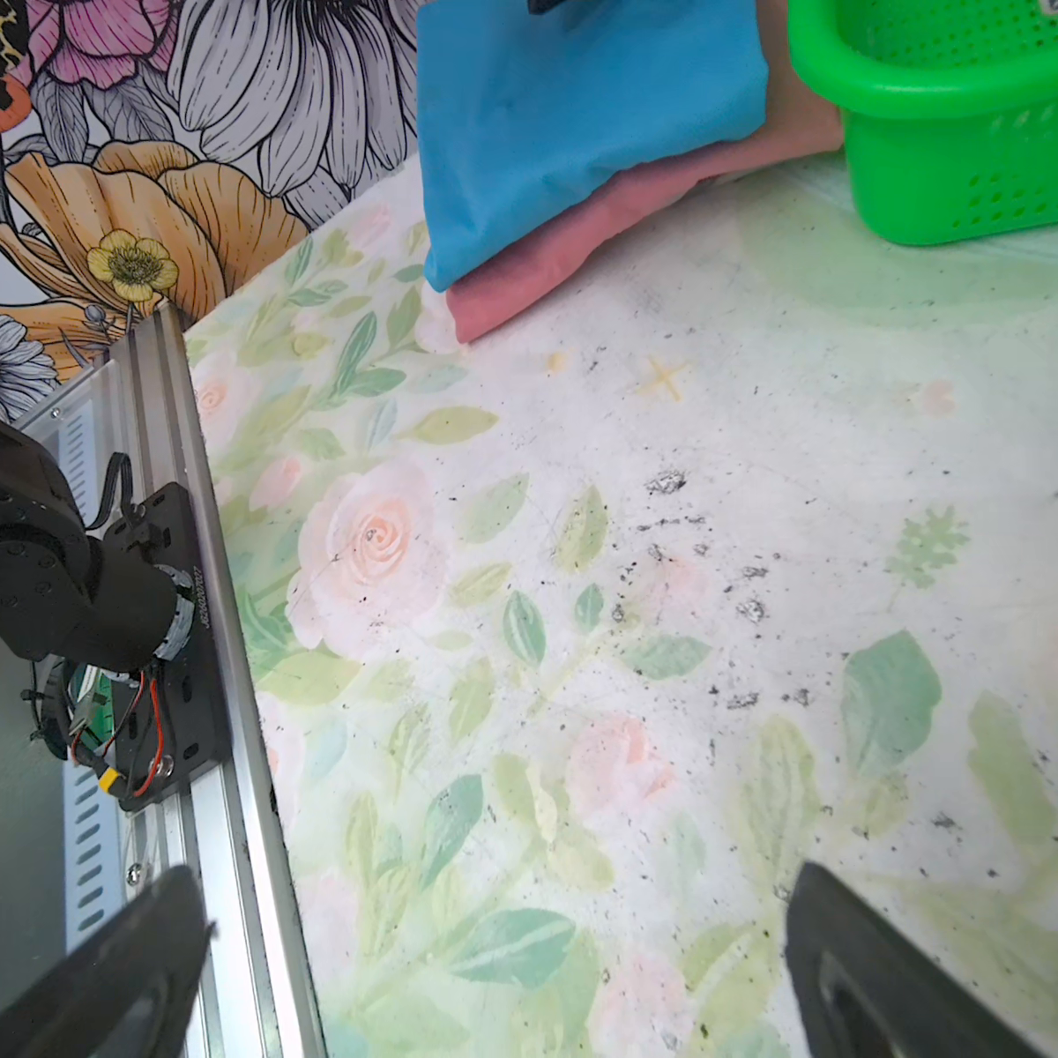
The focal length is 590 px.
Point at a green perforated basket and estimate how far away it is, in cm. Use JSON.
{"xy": [1017, 115], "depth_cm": 21.0}
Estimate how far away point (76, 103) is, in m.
0.42
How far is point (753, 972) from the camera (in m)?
0.20
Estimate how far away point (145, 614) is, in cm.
33.6
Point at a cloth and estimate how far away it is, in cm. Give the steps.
Pixel: (553, 100)
Edge pixels: (420, 145), (704, 145)
Apparent span = 704 - 420 = 284 px
Physical span ~ 14.4 cm
Depth = focal length * physical span / apparent span = 590 * 14.4 / 284 = 29.9 cm
